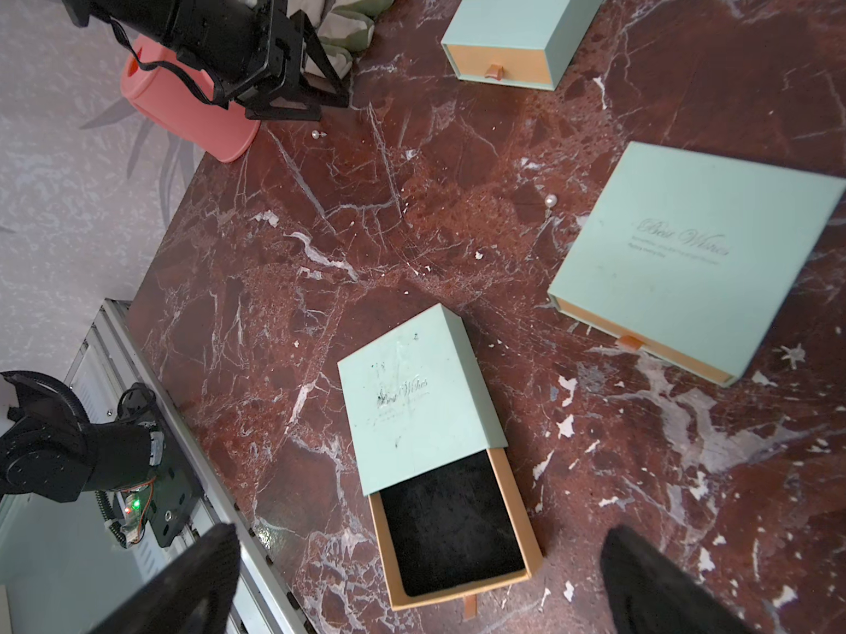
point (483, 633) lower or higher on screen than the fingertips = lower
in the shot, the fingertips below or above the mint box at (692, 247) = below
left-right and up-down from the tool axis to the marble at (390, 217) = left: 2.6 cm, up: 2.5 cm
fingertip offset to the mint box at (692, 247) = right: 13.2 cm, up: 4.2 cm, forward: 11.5 cm
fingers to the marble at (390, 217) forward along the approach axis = 27.3 cm
